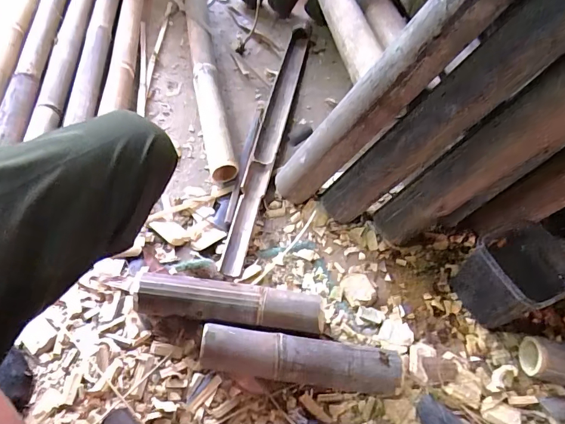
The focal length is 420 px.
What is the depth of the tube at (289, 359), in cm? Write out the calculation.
Edge pixels: (200, 345), (402, 376)
Physical span ≈ 27.2 cm
Span in pixels = √((402 − 200)² + (376 − 345)²) = 204 px
Distance from the camera = focal length × physical span ÷ span in pixels = 420 × 27.2 ÷ 204 = 56.0 cm
